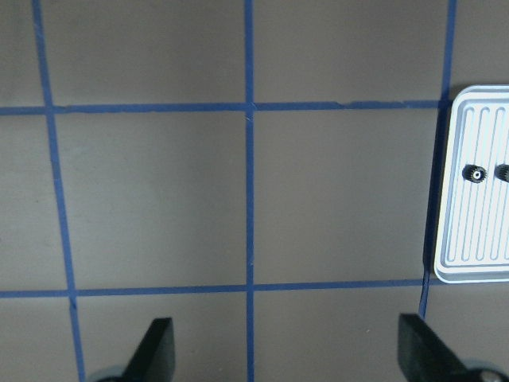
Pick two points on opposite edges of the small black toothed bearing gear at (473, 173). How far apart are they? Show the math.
Actual size: about 2.8 cm
Opposite edges: (463, 170), (485, 177)
Apparent size = sqrt((485 - 463)^2 + (177 - 170)^2) = 23 px
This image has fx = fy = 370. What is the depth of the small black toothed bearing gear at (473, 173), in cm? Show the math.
Depth = focal length * actual size / apparent size = 370 * 2.8 / 23 = 45.0 cm
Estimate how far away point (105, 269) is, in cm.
48.7
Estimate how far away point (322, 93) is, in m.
0.444
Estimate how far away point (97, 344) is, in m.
0.513
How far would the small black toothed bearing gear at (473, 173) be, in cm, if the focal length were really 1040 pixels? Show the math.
Depth = focal length * actual size / apparent size = 1040 * 2.8 / 23 = 126.6 cm
